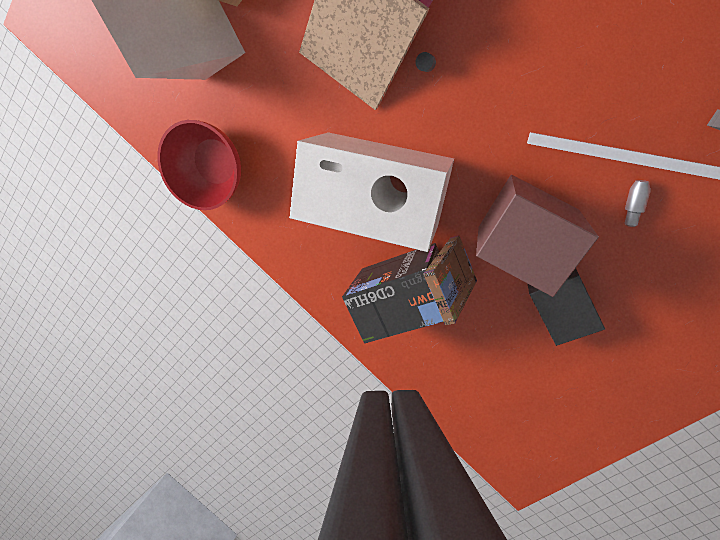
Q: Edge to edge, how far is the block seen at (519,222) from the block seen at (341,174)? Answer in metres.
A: 0.038 metres
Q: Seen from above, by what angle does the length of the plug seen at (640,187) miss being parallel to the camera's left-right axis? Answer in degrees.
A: 88 deg
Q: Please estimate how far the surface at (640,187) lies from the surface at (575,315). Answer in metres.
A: 0.121 metres
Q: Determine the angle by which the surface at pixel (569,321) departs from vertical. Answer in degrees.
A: 90 deg
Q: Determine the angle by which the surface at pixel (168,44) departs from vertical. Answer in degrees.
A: 27 deg
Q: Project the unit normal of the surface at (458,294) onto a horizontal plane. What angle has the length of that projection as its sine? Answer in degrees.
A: 78 deg
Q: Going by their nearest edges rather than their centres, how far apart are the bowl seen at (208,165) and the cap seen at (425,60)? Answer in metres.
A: 0.187 metres
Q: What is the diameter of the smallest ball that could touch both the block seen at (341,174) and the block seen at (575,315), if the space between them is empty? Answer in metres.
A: 0.102 metres
